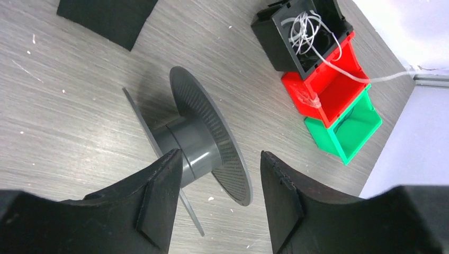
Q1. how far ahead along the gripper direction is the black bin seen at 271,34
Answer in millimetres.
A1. ~273 millimetres.

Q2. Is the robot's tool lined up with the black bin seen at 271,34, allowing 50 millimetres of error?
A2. No.

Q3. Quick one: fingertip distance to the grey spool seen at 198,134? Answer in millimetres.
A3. ~108 millimetres.

